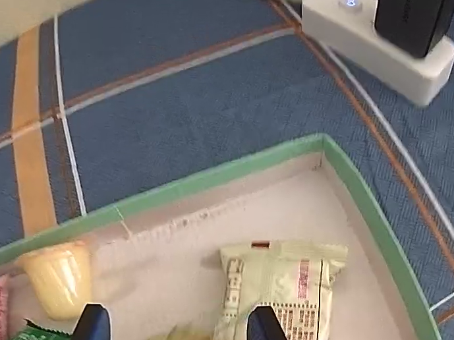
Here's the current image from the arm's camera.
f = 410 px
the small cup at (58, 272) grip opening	3 centimetres
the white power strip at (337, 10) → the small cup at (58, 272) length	25 centimetres
